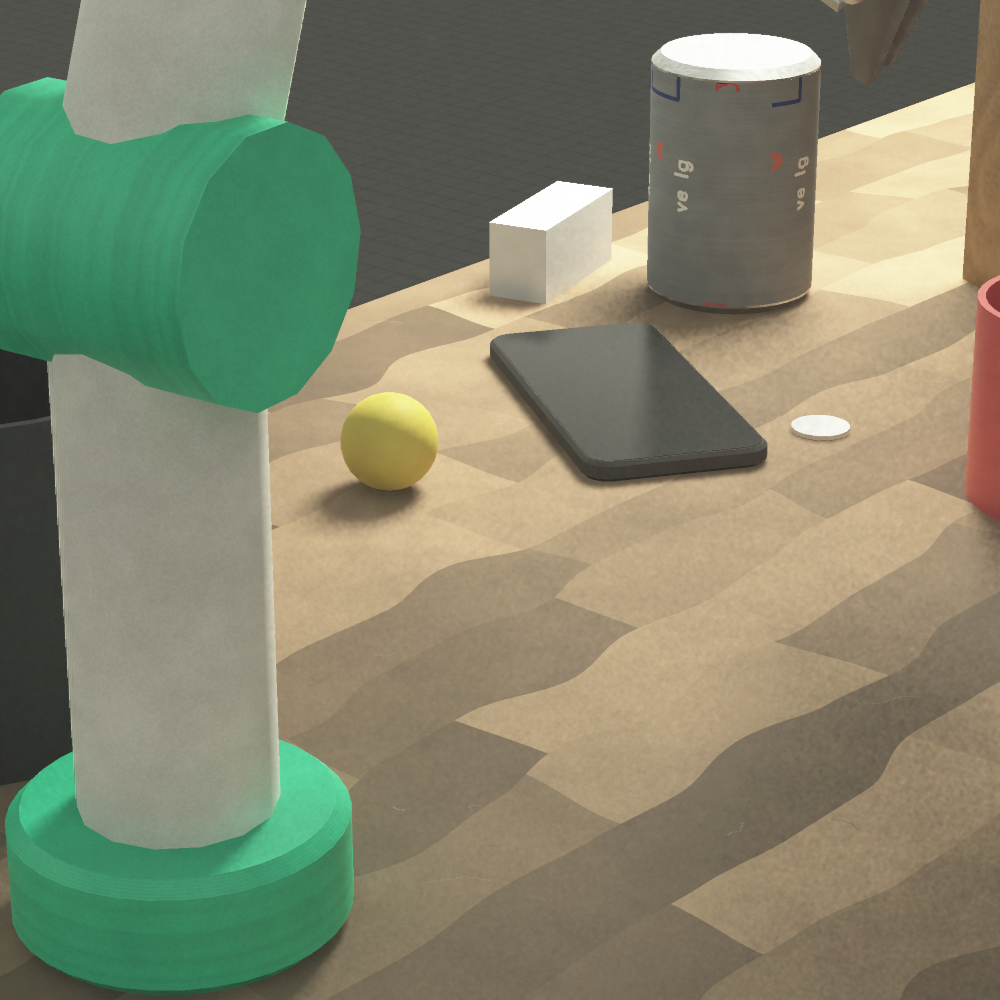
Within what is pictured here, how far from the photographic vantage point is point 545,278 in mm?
1263

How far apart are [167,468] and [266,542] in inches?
1.72

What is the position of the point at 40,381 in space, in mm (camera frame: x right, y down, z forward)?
(-162, -42, 1002)

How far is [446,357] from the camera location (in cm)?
120.3

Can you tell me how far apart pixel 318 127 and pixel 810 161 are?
3.879 m

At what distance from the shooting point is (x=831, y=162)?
4.850 ft

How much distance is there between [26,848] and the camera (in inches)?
29.65

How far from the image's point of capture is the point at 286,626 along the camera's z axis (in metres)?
0.958

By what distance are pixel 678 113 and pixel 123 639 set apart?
1.857 ft

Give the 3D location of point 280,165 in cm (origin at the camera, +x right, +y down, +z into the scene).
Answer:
(-5.3, -8.1, 68.7)

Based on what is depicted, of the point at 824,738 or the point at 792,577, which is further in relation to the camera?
the point at 792,577

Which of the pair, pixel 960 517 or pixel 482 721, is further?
pixel 960 517

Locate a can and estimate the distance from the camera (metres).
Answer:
(732, 172), 1.226 metres

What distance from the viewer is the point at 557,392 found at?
114.1cm

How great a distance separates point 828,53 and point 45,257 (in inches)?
196.88

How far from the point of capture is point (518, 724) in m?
0.891

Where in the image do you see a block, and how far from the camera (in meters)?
(550, 242), 1.261 meters

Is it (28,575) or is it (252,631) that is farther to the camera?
(28,575)

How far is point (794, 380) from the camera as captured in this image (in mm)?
1177
